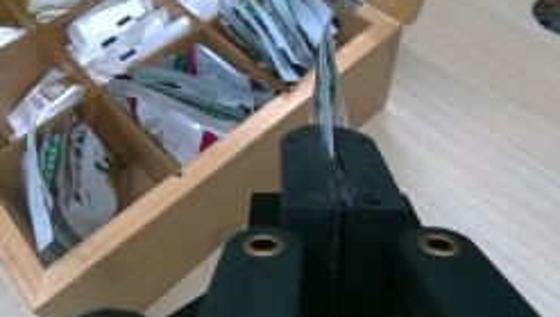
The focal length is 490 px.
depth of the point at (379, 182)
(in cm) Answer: It's about 8.6 centimetres away.
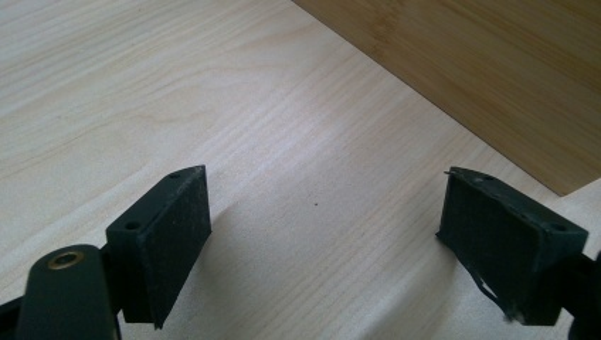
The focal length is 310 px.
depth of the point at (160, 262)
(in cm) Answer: It's about 6.8 centimetres away.
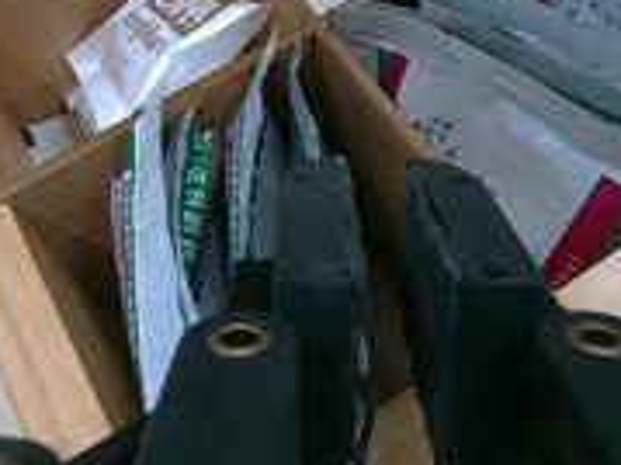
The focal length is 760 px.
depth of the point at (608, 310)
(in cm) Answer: It's about 11.9 centimetres away.
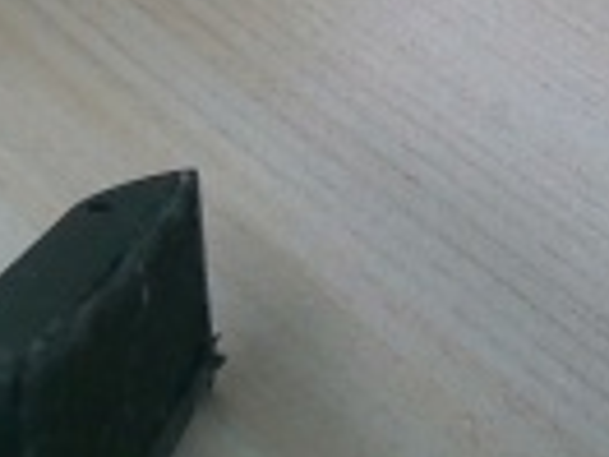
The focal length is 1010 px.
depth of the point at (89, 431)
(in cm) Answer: It's about 7.2 centimetres away.
